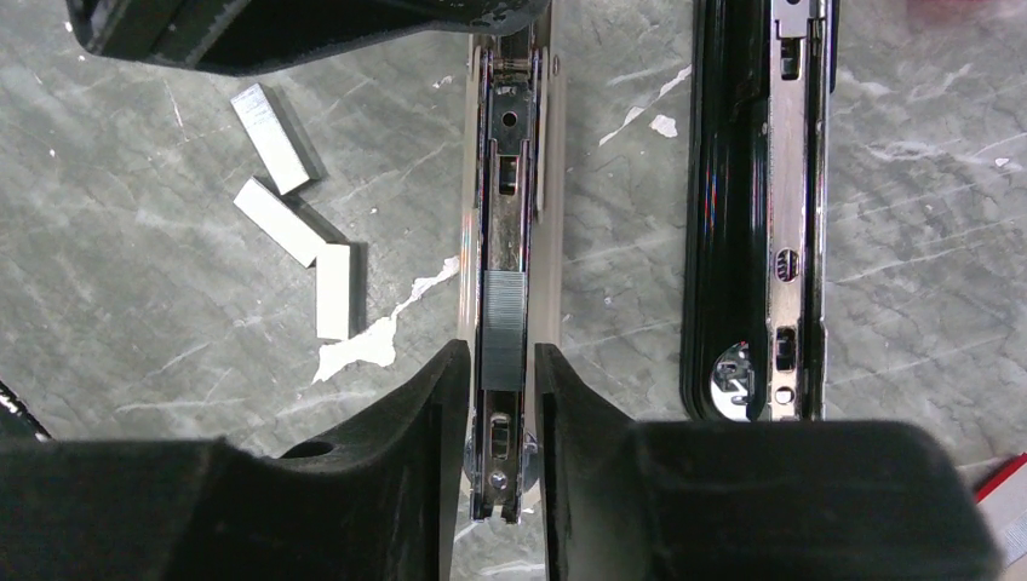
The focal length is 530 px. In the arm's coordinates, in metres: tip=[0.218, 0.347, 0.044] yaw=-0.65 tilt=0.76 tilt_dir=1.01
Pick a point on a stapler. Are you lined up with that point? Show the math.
Stapler: at (506, 147)
Spot straight below the gripper: (505, 349)
Error right in the picture ≈ 0.001 m
Error up in the picture ≈ 0.058 m
Picture right, in the arm's axes = (cos(yaw), sin(yaw)) = (cos(-0.65), sin(-0.65)) = (0.796, -0.605)
Picture up, in the arm's axes = (-sin(yaw), cos(yaw)) = (0.605, 0.796)
Move = error right * picture right + error up * picture up = 0.001 * (0.796, -0.605) + 0.058 * (0.605, 0.796) = (0.036, 0.046) m
Target = tip + move = (0.218, 0.347) + (0.036, 0.046) = (0.254, 0.393) m
Distance to move = sqrt(0.036^2 + 0.046^2) = 0.058 m
Lined up (within 0.02 m)? 0.058 >= 0.02, so no
